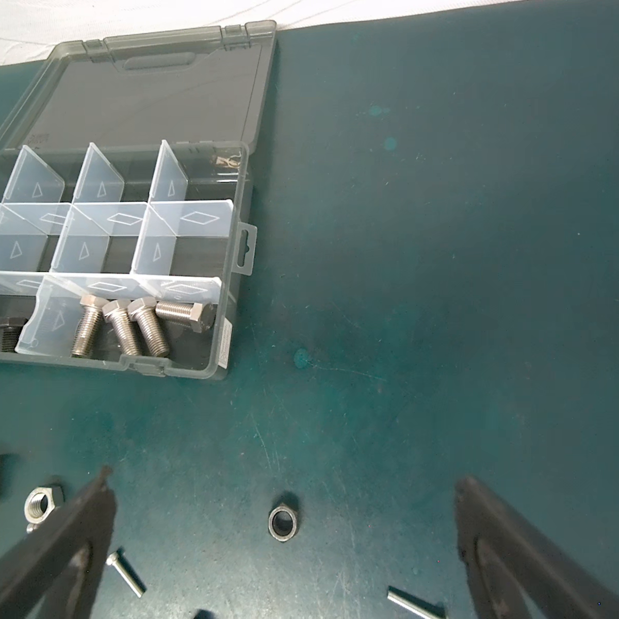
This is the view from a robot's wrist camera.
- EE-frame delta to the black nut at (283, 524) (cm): right: 0.4, then down: 16.5, then forward: 9.6
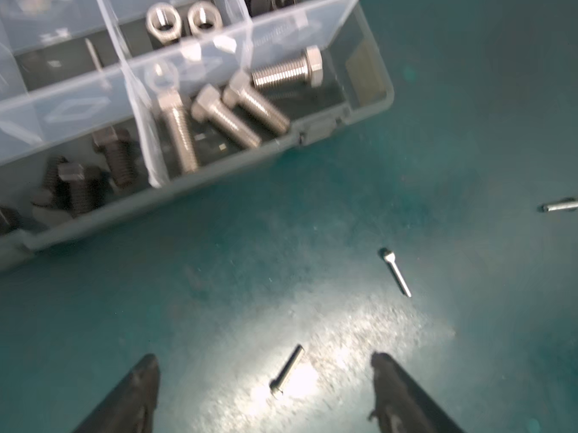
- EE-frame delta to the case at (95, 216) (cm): left: 8.9, then up: 1.6, then forward: 7.7
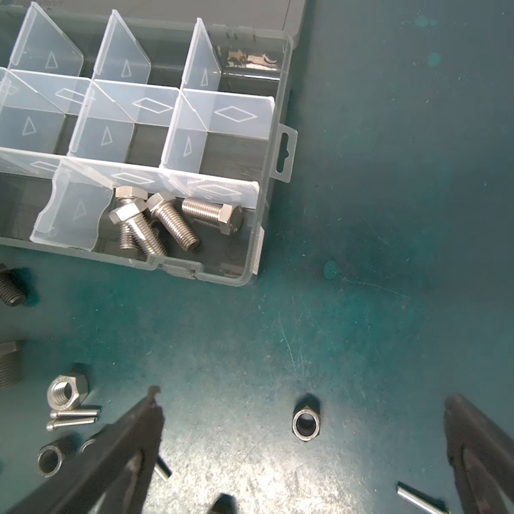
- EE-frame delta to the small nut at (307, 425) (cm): right: 0.7, then down: 13.0, then forward: 8.1
